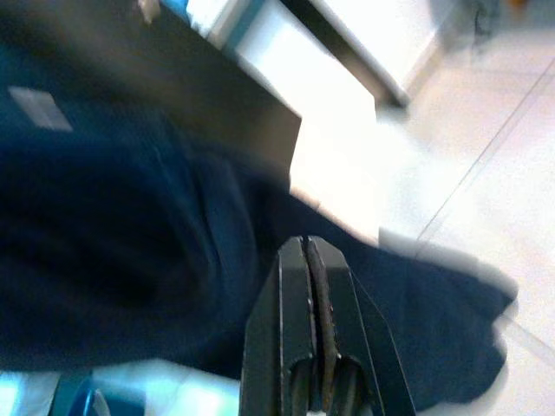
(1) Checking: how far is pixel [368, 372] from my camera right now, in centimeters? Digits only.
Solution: 6.3
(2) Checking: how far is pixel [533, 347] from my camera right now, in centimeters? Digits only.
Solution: 66.8
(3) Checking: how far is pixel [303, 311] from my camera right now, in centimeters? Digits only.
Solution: 7.3
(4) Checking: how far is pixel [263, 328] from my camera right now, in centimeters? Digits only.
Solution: 7.0
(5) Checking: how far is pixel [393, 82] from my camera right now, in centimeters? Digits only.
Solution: 112.4
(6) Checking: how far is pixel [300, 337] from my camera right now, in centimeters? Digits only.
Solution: 6.8
